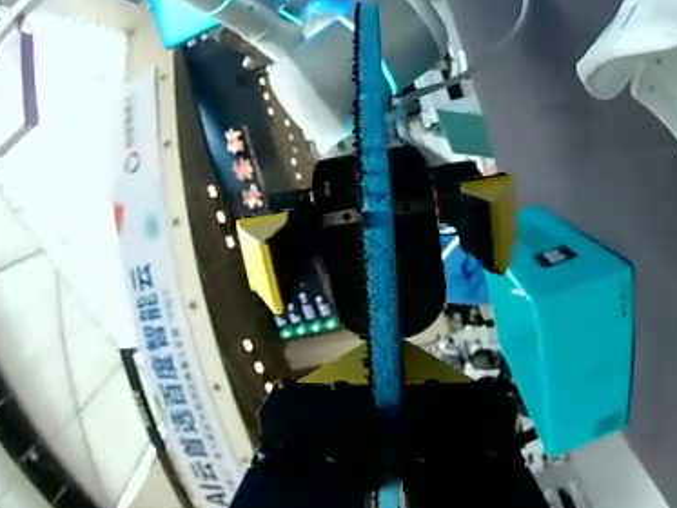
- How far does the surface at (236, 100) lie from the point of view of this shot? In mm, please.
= 6255
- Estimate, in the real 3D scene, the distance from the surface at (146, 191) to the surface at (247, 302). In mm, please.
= 2841
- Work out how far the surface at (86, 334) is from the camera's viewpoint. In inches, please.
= 210.2
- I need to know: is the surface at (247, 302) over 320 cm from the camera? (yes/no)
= Yes
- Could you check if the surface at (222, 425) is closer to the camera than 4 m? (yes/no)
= No
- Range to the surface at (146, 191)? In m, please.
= 5.853
